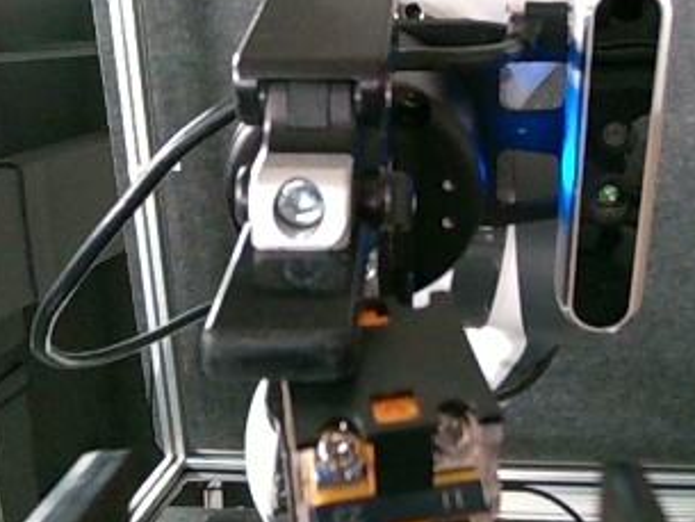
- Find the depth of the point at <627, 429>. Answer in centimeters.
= 148.9
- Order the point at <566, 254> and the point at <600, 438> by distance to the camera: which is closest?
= point at <566, 254>
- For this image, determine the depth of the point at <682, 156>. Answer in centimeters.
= 134.3
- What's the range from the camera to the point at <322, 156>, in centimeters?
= 20.7
